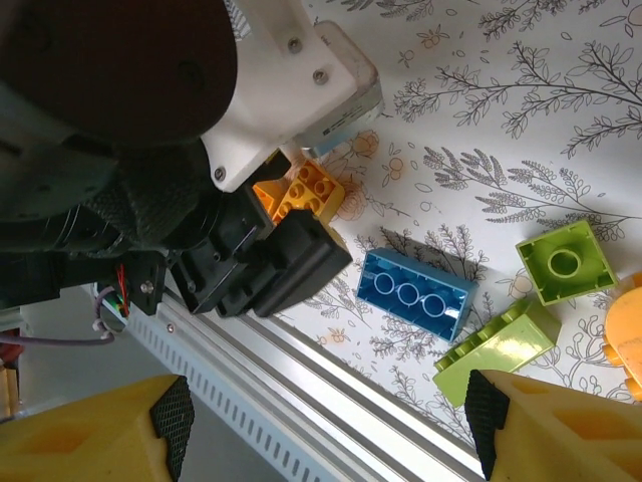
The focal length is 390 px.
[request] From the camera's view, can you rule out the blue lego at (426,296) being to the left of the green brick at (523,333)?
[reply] No.
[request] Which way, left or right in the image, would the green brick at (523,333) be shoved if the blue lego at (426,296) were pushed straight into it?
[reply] Right.
